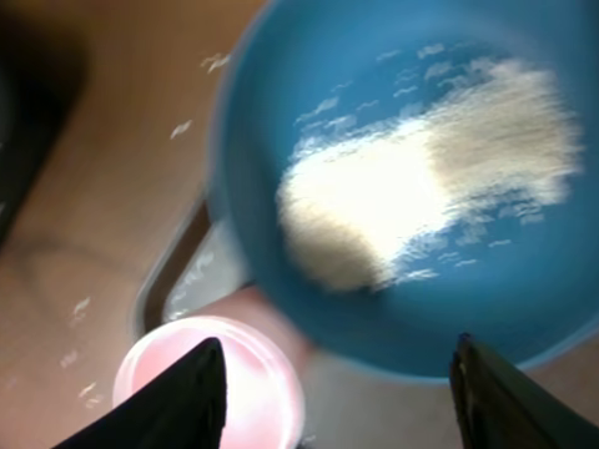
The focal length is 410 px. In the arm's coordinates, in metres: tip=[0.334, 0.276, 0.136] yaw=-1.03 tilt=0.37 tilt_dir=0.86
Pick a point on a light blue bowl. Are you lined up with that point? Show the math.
Light blue bowl: pixel (548, 286)
Where the gripper would land: (361, 265)
Offset right in the image ≈ 0.095 m
Offset up in the image ≈ -0.005 m
Image right, in the arm's axes = (cos(yaw), sin(yaw)) = (cos(-1.03), sin(-1.03)) = (0.515, -0.857)
Image up, in the arm's axes = (-sin(yaw), cos(yaw)) = (0.857, 0.515)
Move = offset right · image right + offset up · image up = 0.095 · (0.515, -0.857) + (-0.005) · (0.857, 0.515) = (0.045, -0.084) m
New position = tip + move = (0.334, 0.276) + (0.045, -0.084) = (0.379, 0.192) m
Distance to move = √(0.045² + (-0.084)²) = 0.095 m
Lined up (within 0.02 m)? 0.095 ≥ 0.02, so no
